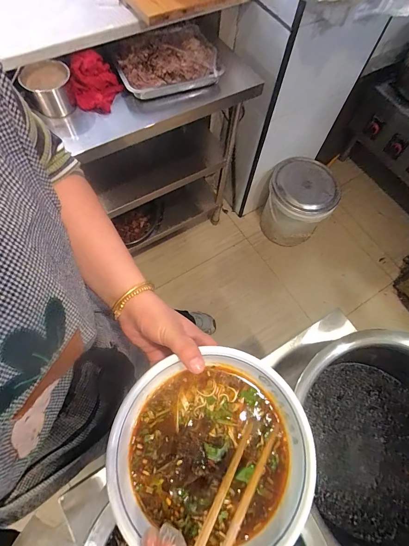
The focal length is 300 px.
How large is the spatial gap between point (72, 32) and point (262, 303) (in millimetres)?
1116

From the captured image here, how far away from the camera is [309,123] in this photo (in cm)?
116.3

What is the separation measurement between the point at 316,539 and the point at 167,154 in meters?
1.121

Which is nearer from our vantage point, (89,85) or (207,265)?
(89,85)

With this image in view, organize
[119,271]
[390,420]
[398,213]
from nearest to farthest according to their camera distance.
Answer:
1. [119,271]
2. [390,420]
3. [398,213]

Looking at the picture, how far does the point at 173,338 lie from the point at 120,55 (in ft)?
2.817

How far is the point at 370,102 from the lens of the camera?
1296 millimetres

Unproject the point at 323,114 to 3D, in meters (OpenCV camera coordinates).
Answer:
(0.445, -0.590, 1.116)

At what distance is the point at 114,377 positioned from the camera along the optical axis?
1.368 feet

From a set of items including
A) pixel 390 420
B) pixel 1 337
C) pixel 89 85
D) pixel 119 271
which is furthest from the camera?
pixel 89 85

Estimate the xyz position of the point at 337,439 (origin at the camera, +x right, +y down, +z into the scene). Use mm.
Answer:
(209, 261, 470)

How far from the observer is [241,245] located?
1507 mm

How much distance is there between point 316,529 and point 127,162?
42.22 inches

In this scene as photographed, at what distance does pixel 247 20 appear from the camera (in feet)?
2.970

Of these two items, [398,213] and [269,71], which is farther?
[398,213]

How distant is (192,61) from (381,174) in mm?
1133

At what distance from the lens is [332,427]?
1.563 ft

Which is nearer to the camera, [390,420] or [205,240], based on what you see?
[390,420]

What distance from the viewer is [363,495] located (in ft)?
1.436

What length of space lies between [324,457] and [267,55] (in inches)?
42.51

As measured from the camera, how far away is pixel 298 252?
1.596 meters

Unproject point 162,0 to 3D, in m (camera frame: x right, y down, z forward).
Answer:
(-0.099, -0.647, 0.710)

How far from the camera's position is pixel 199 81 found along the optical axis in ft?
2.619
